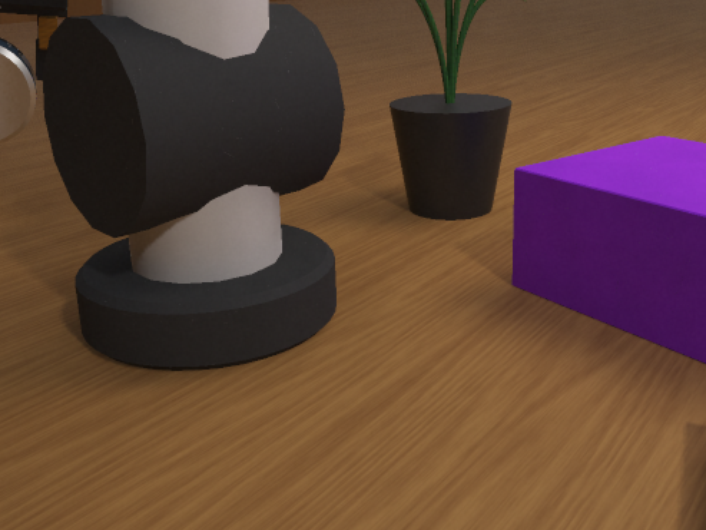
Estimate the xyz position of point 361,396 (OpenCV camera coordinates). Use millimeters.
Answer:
(4, 58, 378)

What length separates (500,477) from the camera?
0.32 m

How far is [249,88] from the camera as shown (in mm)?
390

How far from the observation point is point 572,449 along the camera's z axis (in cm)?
33.3

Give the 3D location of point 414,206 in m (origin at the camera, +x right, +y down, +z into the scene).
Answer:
(0.046, -0.044, 0.630)

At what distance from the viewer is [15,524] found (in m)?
0.30

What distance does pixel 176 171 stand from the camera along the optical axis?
1.227 feet

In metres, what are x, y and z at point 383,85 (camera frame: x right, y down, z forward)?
(0.046, -0.277, 1.279)

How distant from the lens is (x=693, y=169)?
1.477ft

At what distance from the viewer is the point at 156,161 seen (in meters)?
0.36

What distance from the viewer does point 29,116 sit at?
0.66 meters

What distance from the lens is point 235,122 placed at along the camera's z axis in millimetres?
385
